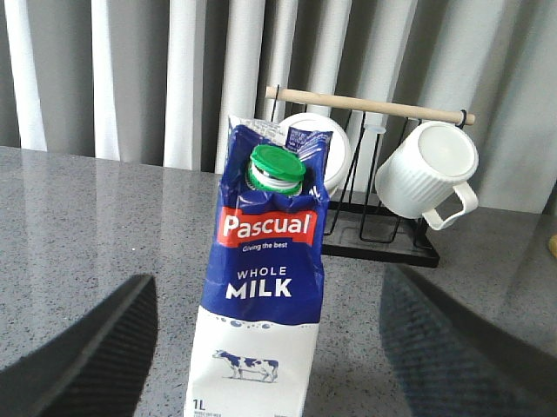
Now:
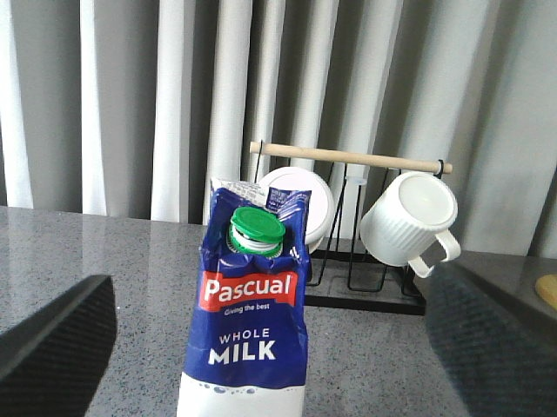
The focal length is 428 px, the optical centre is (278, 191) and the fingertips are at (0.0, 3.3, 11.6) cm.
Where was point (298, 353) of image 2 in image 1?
[314, 292]
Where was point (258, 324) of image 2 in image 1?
[275, 262]
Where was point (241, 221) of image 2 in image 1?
[261, 157]
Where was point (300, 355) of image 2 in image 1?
[316, 294]
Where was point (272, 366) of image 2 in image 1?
[288, 303]
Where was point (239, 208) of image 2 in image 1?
[259, 145]
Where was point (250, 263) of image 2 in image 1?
[269, 200]
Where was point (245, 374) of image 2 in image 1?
[261, 310]
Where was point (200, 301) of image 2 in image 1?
[219, 237]
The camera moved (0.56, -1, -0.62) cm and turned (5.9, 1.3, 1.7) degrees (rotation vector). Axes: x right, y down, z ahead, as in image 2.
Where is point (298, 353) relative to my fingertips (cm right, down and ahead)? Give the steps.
Same point in image 1: (314, 292)
Lens distortion: small
Without the rotation = (314, 292) rotated by (-5.9, -1.3, -1.7) degrees = (309, 339)
Shift in y = 339 − 353 = -14 px
Pixels from centre = 339 − 191 = 148 px
Depth = (focal length × move down − pixels from centre × move ahead) ÷ shift = (428 × (-1) − 148 × (-0.62)) ÷ (-14) = (-428 − (-91.76)) ÷ (-14) = -336.24 ÷ (-14) = 24.0 cm
Right of the camera = (x − centre x) × depth ÷ focal length = (298 − 278) × 24.0 ÷ 428 = 1.1 cm
Down from the camera = (y − centre y) × depth ÷ focal length = (353 − 191) × 24.0 ÷ 428 = 9.1 cm
From the fingertips = (right, down, depth) − fingertips = (1.1, 9.1, 24.0) − (0.0, 3.3, 11.6) = (1.1, 5.8, 12.4) cm
If I closed now, would that point be between the fingertips? no
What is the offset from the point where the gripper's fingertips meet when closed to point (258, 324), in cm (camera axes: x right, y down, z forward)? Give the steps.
Same point in image 1: (275, 262)
Lens distortion: small
Without the rotation = (275, 262) rotated by (-5.9, -1.3, -1.7) degrees = (268, 308)
Shift in y = 308 − 324 = -16 px
Pixels from centre = 308 − 191 = 117 px
Depth = (focal length × move down − pixels from centre × move ahead) ÷ shift = (428 × (-1) − 117 × (-0.62)) ÷ (-16) = (-428 − (-72.54)) ÷ (-16) = -355.46 ÷ (-16) = 22.2 cm
Right of the camera = (x − centre x) × depth ÷ focal length = (258 − 278) × 22.2 ÷ 428 = -1.0 cm
Down from the camera = (y − centre y) × depth ÷ focal length = (324 − 191) × 22.2 ÷ 428 = 6.9 cm
From the fingertips = (right, down, depth) − fingertips = (-1.0, 6.9, 22.2) − (0.0, 3.3, 11.6) = (-1.0, 3.6, 10.6) cm
If I closed now, would that point be between the fingertips? no
